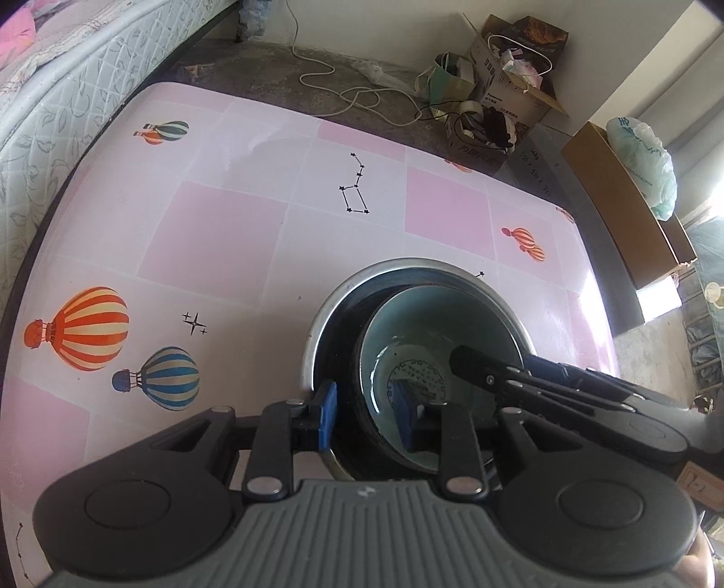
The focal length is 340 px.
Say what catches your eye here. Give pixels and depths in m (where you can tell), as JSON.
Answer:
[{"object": "pink checked tablecloth", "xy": [227, 235], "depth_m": 0.243}, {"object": "teal ceramic bowl", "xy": [434, 317], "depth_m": 0.202}, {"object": "white cable", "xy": [352, 95]}, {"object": "larger steel bowl", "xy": [316, 325], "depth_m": 0.179}]

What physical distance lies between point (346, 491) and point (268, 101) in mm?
1264

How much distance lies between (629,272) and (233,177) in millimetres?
749

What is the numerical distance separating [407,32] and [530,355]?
5.146ft

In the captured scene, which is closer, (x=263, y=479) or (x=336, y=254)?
(x=263, y=479)

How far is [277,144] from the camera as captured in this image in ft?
0.977

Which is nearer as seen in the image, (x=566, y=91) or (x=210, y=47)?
(x=566, y=91)

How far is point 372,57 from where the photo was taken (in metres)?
1.263

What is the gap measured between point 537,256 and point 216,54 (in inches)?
59.35

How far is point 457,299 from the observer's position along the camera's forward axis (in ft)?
0.664

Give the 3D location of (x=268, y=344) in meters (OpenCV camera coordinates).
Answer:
(-0.066, 0.025, 0.222)

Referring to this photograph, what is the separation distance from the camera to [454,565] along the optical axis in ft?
0.131

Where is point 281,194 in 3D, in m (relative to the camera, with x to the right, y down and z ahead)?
(-0.072, -0.098, 0.273)

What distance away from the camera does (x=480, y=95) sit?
1.096m

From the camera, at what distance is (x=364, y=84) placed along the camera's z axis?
1.190 metres

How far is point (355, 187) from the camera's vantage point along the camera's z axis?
30.3 centimetres

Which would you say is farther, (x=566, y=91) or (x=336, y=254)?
(x=566, y=91)

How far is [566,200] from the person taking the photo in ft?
2.236
